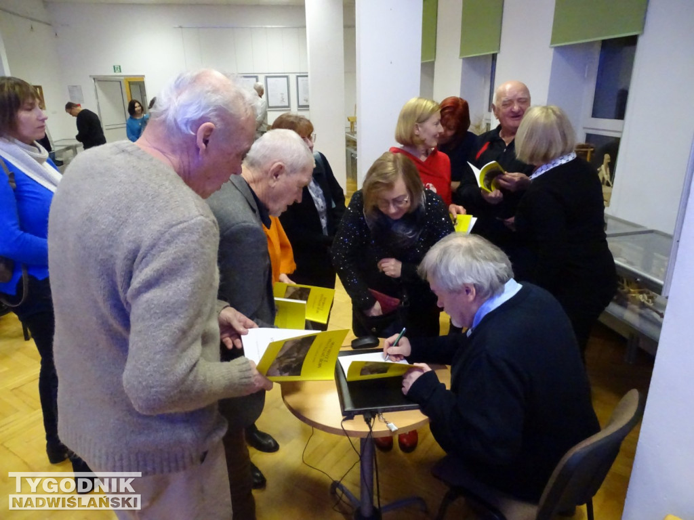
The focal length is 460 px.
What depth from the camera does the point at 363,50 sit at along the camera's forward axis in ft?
10.0

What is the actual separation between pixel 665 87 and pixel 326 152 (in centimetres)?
487

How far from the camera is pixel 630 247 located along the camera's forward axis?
111 inches

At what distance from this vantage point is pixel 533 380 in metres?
1.20

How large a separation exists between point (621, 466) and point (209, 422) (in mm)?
2066

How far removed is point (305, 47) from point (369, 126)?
7064 mm

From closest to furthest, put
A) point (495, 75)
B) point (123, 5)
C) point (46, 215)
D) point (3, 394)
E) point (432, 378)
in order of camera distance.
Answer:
point (432, 378)
point (46, 215)
point (3, 394)
point (495, 75)
point (123, 5)

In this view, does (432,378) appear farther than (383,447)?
No

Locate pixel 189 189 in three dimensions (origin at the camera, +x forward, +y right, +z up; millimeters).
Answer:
(847, -292, 131)

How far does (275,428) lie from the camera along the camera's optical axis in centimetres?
244

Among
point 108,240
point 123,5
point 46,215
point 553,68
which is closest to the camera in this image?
point 108,240

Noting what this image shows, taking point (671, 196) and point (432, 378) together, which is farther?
point (671, 196)

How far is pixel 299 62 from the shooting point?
9359 millimetres

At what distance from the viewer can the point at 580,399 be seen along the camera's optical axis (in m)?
1.28

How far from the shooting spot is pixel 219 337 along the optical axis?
1.04m

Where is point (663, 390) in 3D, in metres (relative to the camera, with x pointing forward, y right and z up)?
(1.23, 0.85, -0.35)

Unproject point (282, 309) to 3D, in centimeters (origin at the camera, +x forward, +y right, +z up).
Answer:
(154, -22, -17)

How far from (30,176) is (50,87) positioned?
7.85 metres

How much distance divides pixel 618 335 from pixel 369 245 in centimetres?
236

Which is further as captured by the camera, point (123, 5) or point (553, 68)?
point (123, 5)

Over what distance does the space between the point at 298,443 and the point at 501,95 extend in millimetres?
2226

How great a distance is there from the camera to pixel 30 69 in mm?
7266

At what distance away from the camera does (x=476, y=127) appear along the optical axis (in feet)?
17.5
